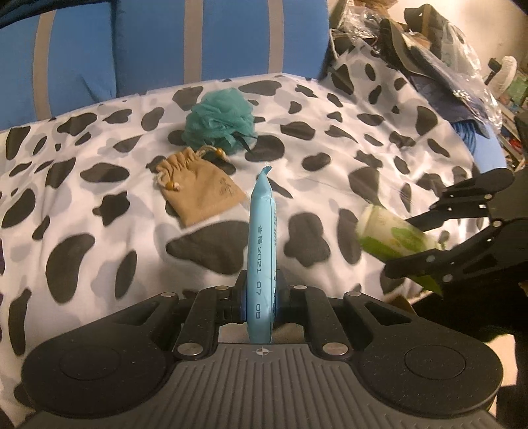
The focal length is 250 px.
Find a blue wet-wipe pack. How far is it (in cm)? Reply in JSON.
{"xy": [259, 300], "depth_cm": 10.8}
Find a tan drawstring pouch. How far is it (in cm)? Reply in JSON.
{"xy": [193, 185], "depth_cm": 33.8}
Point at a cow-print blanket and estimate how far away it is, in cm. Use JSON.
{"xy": [94, 240], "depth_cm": 25.5}
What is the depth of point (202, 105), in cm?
35.4
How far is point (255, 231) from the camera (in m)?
0.13
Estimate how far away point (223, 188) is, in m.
0.33
